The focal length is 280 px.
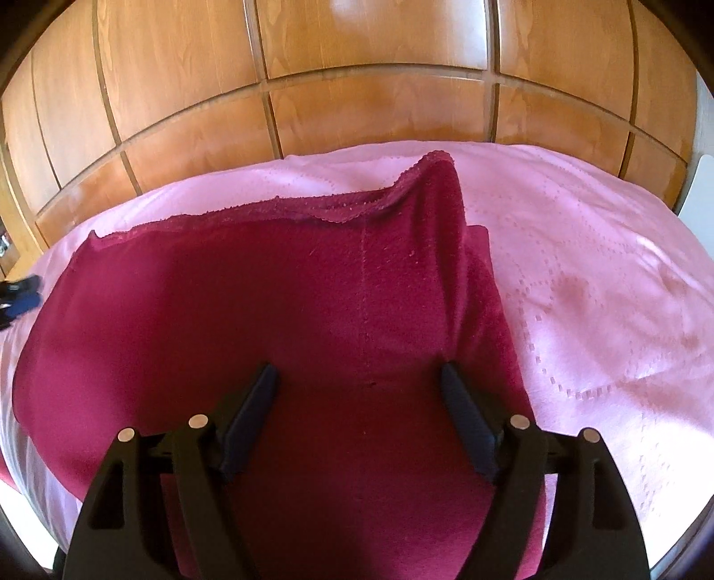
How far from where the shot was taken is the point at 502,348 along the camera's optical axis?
0.376 feet

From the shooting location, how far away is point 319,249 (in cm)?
16.3

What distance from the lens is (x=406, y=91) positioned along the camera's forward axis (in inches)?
13.56

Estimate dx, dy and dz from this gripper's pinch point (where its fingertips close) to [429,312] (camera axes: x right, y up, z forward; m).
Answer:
(0.036, 0.029, 0.003)

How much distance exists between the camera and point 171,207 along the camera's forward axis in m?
0.321

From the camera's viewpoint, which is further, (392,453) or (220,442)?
(392,453)

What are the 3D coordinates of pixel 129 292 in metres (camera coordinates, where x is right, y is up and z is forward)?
(-0.175, 0.005, 0.158)

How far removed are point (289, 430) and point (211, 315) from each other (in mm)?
80

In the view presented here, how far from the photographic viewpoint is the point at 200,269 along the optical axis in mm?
162

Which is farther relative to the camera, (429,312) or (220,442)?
(429,312)

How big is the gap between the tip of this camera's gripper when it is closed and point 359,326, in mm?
23

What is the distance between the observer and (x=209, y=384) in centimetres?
11.5

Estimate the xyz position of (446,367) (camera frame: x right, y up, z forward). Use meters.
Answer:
(0.038, -0.029, 0.107)

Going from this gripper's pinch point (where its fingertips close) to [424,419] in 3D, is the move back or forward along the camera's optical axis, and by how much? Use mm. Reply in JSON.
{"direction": "back", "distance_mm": 27}

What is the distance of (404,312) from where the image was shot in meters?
0.133

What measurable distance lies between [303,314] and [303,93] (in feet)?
1.355

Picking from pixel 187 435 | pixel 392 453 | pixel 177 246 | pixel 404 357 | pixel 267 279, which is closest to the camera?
pixel 187 435

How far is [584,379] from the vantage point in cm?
10.9

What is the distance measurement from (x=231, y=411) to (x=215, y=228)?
0.157m

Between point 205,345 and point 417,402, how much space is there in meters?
0.110

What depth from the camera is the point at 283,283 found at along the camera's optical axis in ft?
0.492

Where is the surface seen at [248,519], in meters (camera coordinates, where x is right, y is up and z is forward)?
(-0.043, -0.089, 0.077)

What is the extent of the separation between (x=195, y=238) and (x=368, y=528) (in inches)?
8.44

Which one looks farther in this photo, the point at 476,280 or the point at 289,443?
the point at 476,280

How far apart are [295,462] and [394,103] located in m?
0.477

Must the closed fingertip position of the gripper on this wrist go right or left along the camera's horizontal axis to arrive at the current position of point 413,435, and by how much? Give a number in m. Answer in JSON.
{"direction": "right", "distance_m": 0.022}

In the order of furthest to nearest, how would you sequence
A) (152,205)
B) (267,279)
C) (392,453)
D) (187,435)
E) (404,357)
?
(152,205), (267,279), (404,357), (392,453), (187,435)
